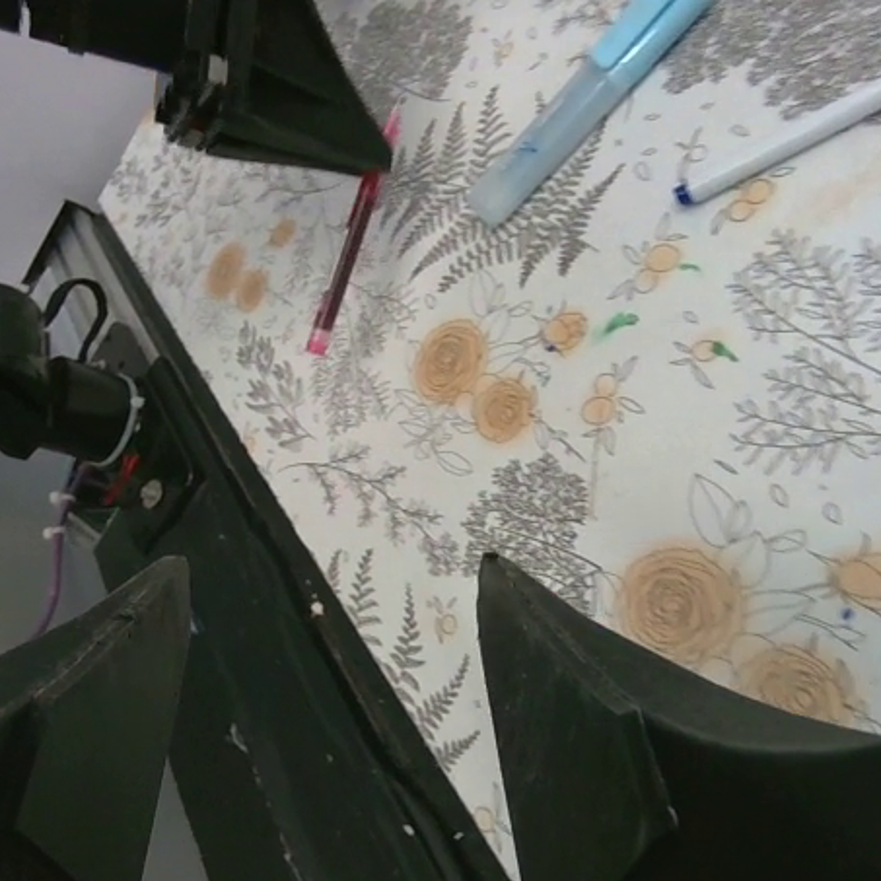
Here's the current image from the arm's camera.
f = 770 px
| the maroon-red pen at (368, 189) sideways distance from gripper (millimetres) | 13 right |
| the white pen at (878, 96) lateral side vs the fingertips | right |
| the white pen at (878, 96) z distance from camera (millimetres) | 237 |
| TCP advance needed to reach the maroon-red pen at (368, 189) (millimetres) | 250 |
